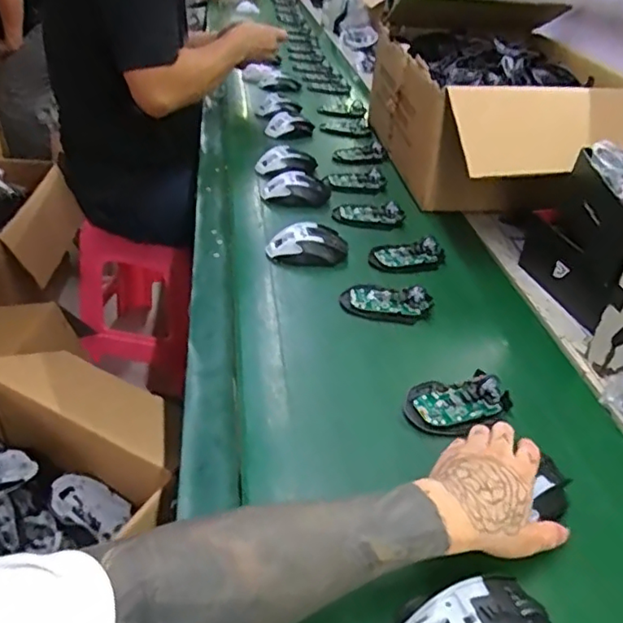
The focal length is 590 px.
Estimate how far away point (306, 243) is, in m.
0.835
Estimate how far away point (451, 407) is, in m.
0.610
